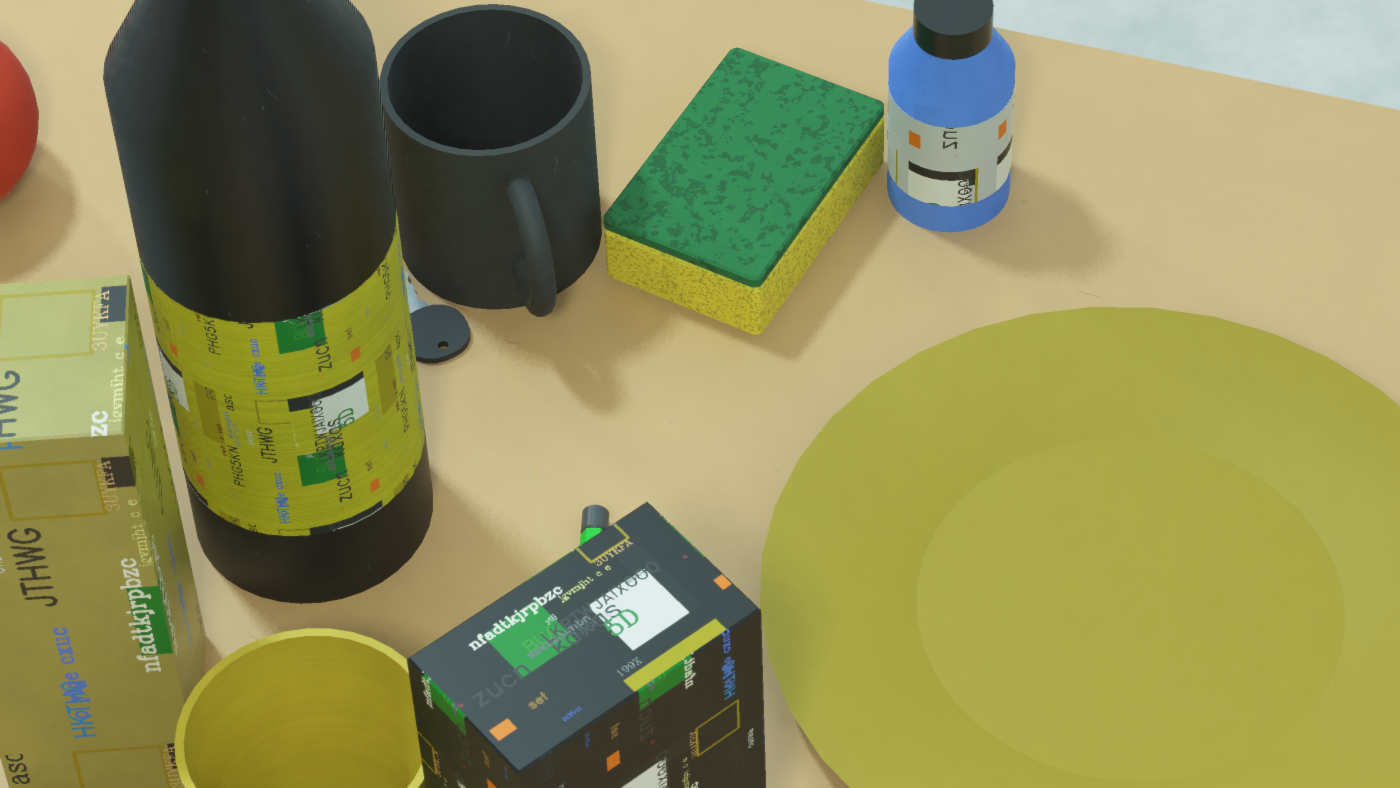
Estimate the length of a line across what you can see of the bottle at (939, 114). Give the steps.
Real size: about 4.7 cm
Edge pixels: (888, 114), (1012, 116)
Size in the image = sqrt((1012 - 888)^2 + (116 - 114)^2) = 124 px
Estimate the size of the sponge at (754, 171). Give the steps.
Real size: about 11.0 cm
Edge pixels: (665, 298), (821, 79)
Size in the image = sqrt((821 - 665)^2 + (298 - 79)^2) = 269 px
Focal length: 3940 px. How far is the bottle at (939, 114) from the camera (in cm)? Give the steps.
Distance from the camera = focal length * real size / size in the image = 3940 * 4.7 / 124 = 149.3 cm
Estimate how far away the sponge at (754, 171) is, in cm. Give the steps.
Distance from the camera = focal length * real size / size in the image = 3940 * 11.0 / 269 = 161.1 cm
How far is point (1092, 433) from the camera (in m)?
1.458
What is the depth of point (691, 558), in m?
1.230
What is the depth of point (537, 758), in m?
1.184
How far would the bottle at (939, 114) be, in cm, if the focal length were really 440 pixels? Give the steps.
Distance from the camera = focal length * real size / size in the image = 440 * 4.7 / 124 = 16.7 cm
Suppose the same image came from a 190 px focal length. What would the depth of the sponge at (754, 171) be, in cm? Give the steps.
Distance from the camera = focal length * real size / size in the image = 190 * 11.0 / 269 = 7.8 cm
